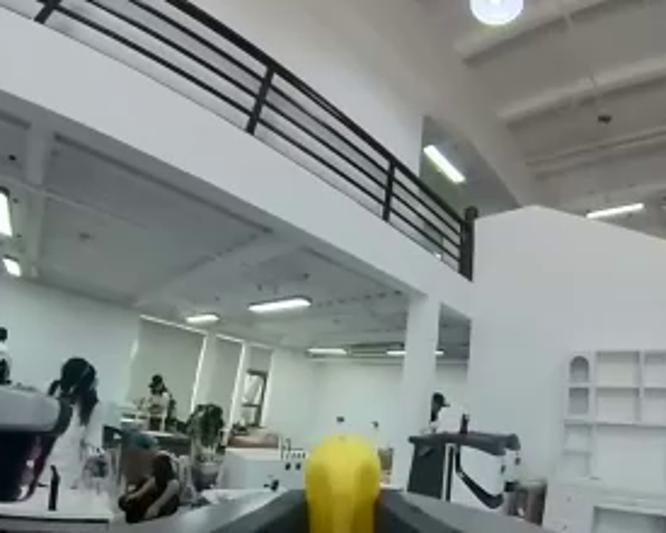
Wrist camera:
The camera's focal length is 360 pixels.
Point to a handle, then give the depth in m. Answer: column 342, row 526, 0.10m
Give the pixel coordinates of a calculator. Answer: Not in the image
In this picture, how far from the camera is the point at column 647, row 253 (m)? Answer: 2.77
